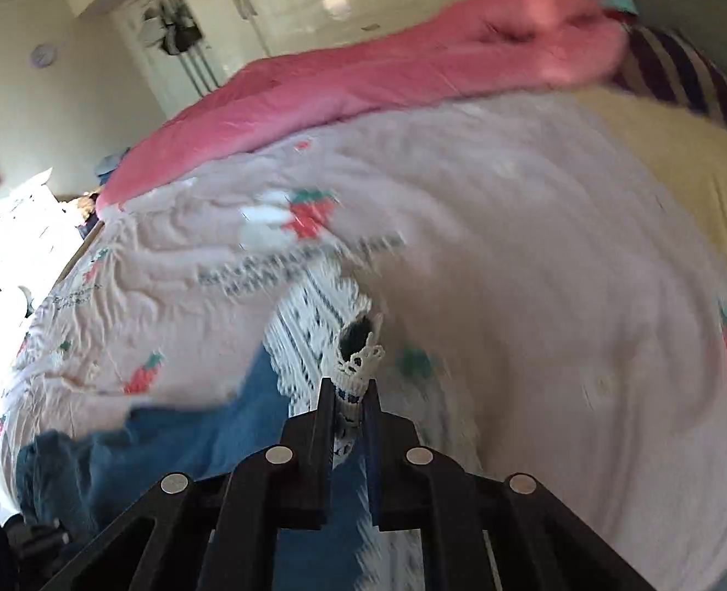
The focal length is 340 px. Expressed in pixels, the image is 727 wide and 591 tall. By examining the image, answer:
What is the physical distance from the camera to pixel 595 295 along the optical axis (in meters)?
0.212

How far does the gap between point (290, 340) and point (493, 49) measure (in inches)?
29.35

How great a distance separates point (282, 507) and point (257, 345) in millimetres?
244

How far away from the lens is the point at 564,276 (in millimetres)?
232

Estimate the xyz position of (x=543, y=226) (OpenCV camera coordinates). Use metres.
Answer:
(0.163, -0.063, 0.271)

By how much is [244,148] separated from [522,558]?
0.772 meters

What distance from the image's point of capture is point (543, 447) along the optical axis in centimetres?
16.2

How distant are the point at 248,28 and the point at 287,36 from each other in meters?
0.317

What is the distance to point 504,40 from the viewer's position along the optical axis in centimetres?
65.4

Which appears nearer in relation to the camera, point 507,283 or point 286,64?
point 507,283

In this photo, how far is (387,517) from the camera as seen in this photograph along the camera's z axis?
0.063 meters

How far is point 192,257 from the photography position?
0.448 metres

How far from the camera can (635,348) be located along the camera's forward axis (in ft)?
0.568

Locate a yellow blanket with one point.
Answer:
[681, 176]

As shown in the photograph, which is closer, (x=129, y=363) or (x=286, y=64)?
(x=129, y=363)

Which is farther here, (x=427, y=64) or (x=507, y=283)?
(x=427, y=64)

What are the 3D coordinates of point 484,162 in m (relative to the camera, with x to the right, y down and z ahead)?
(0.146, -0.160, 0.365)

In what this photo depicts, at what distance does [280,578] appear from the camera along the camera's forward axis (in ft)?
0.482
